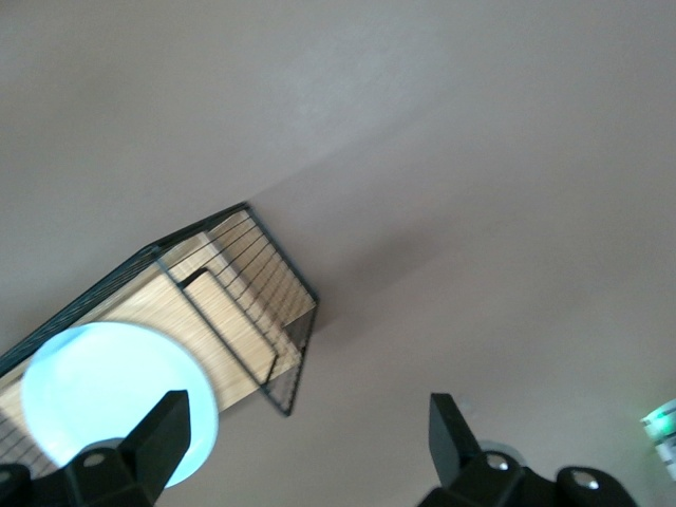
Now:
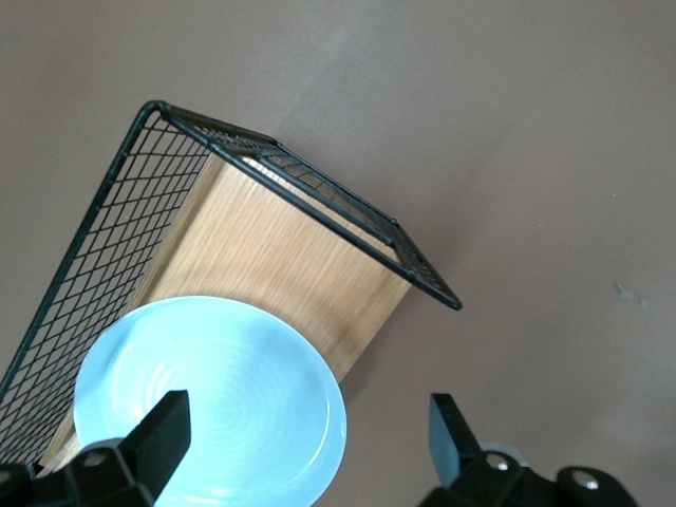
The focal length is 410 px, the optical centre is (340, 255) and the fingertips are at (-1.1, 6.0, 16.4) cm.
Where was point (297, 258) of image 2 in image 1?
[219, 326]
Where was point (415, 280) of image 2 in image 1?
[265, 387]
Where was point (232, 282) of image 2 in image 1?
[171, 323]
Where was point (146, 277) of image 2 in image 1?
[112, 298]
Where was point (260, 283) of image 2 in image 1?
[190, 331]
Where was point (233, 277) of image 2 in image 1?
[173, 320]
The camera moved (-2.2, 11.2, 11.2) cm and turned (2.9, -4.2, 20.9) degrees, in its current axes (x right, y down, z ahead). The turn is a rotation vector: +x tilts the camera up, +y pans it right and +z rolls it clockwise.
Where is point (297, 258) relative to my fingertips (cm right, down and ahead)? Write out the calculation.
Same point in image 1: (219, 326)
Lens distortion: small
Corrected for the turn = (219, 326) rotated by (-2.9, 4.2, -20.9) degrees = (286, 379)
Disparity in y = 379 − 258 = 121 px
Pixels from centre = 379 − 255 = 124 px
Depth = (focal length × move down − pixels from centre × move ahead) ÷ disparity = (410 × 11.2 − 124 × 11.2) ÷ 121 = (4592 − 1388.8) ÷ 121 = 3203.2 ÷ 121 = 26.5 cm
Right of the camera = (x − centre x) × depth ÷ focal length = (297 − 340) × 26.5 ÷ 410 = -2.8 cm
Down from the camera = (y − centre y) × depth ÷ focal length = (258 − 255) × 26.5 ÷ 410 = 0.2 cm
From the fingertips = (right, down, depth) − fingertips = (-2.8, 0.2, 26.5) − (-1.1, 6.0, 16.4) = (-1.7, -5.8, 10.1) cm
Is that point where the fingertips would close? no
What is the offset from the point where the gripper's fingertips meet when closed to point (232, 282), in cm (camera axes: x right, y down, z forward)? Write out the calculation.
Same point in image 1: (171, 323)
Lens distortion: small
Corrected for the turn = (171, 323) rotated by (-2.9, 4.2, -20.9) degrees = (241, 392)
Disparity in y = 392 − 282 = 110 px
Pixels from centre = 392 − 255 = 137 px
Depth = (focal length × move down − pixels from centre × move ahead) ÷ disparity = (410 × 11.2 − 137 × 11.2) ÷ 110 = (4592 − 1534.4) ÷ 110 = 3057.6 ÷ 110 = 27.8 cm
Right of the camera = (x − centre x) × depth ÷ focal length = (232 − 340) × 27.8 ÷ 410 = -7.3 cm
Down from the camera = (y − centre y) × depth ÷ focal length = (282 − 255) × 27.8 ÷ 410 = 1.8 cm
From the fingertips = (right, down, depth) − fingertips = (-7.3, 1.8, 27.8) − (-1.1, 6.0, 16.4) = (-6.2, -4.2, 11.4) cm
Is that point where the fingertips would close? no
